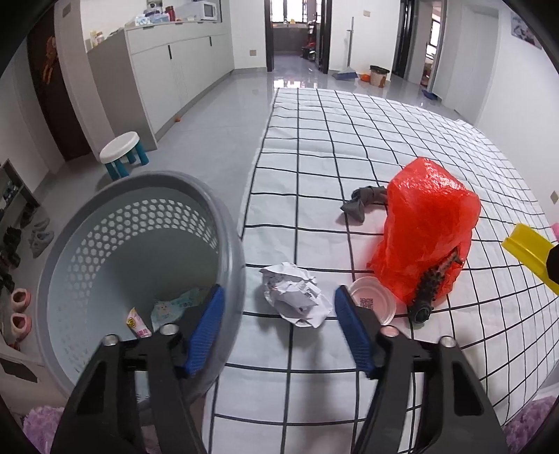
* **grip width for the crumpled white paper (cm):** 3.3
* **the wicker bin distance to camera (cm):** 189.2
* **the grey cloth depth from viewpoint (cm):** 19.4
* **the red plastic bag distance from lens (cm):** 11.3
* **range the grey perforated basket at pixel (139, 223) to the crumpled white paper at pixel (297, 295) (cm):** 25.0
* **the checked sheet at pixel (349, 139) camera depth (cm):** 28.3
